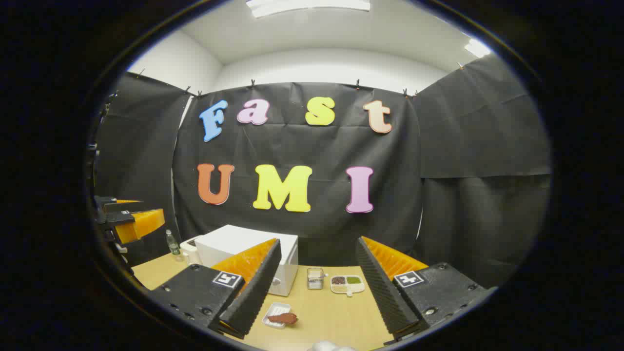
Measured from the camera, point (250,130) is 93.4 centimetres away.
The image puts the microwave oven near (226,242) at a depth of 53.8 centimetres.
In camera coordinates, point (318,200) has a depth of 91.8 centimetres.
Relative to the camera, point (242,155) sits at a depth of 92.4 centimetres.
